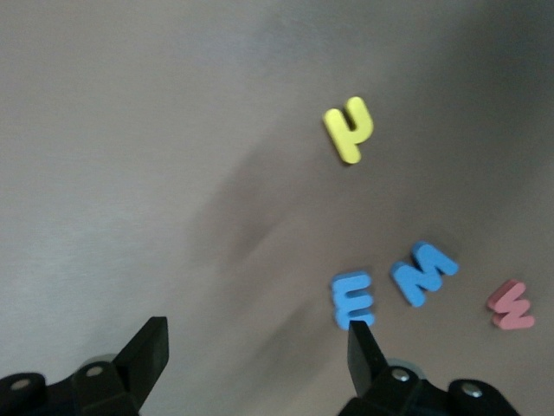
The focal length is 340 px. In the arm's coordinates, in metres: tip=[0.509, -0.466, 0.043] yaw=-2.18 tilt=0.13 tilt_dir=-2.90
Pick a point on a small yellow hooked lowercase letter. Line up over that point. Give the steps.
Small yellow hooked lowercase letter: at (347, 139)
Where the gripper would land: (255, 296)
Error right in the picture ≈ 0.056 m
Error up in the picture ≈ 0.096 m
Picture right, in the arm's axes = (cos(yaw), sin(yaw)) = (cos(-2.18), sin(-2.18)) = (-0.572, -0.820)
Picture up, in the arm's axes = (-sin(yaw), cos(yaw)) = (0.820, -0.572)
Move = error right · picture right + error up · picture up = 0.056 · (-0.572, -0.820) + 0.096 · (0.820, -0.572) = (0.047, -0.101) m
Target = tip + move = (0.509, -0.466) + (0.047, -0.101) = (0.556, -0.567) m
Distance to move = √(0.047² + (-0.101)²) = 0.111 m
Lined up before moving (within 0.02 m)? 0.111 ≥ 0.02, so no
